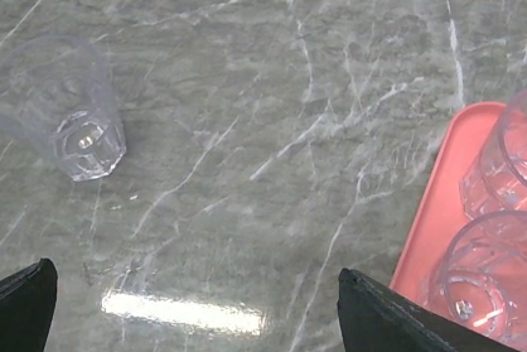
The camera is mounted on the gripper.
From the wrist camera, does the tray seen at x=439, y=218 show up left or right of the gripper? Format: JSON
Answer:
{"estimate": "right"}
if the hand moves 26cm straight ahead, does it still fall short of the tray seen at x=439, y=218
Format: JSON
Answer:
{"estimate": false}
